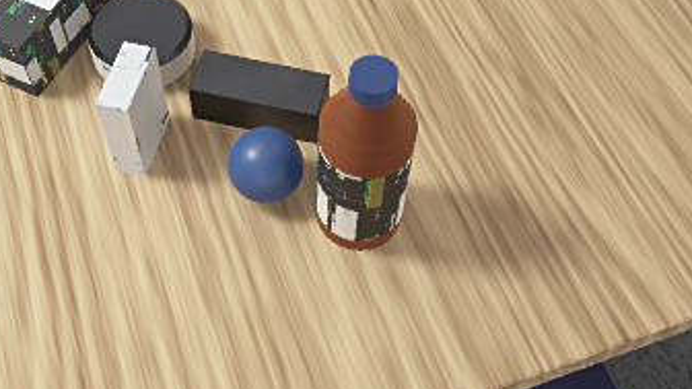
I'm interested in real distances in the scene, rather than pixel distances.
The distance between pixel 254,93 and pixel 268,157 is 7 cm.
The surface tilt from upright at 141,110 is 0°.
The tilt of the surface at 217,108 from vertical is 0°.
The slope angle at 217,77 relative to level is 0°.
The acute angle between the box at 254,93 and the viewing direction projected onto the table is 81°.
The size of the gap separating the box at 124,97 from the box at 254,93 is 2 cm.
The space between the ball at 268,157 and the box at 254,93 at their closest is 2 cm.
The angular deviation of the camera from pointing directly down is 31°.
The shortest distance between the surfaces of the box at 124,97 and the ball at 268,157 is 6 cm.
